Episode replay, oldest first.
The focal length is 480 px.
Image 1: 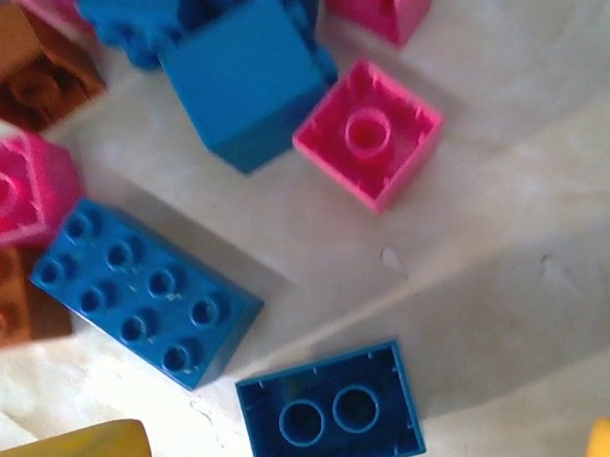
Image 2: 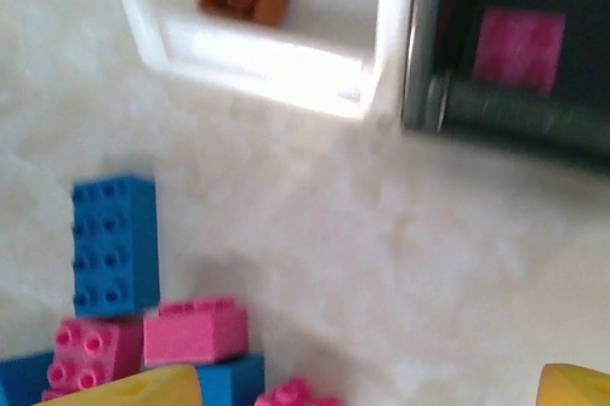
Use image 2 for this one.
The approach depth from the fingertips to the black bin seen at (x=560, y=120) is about 9.0 centimeters.
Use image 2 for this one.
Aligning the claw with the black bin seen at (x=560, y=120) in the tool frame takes 6.6 centimeters right and 2.9 centimeters up.
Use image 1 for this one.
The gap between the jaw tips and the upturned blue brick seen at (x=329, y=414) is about 4.7 centimeters.
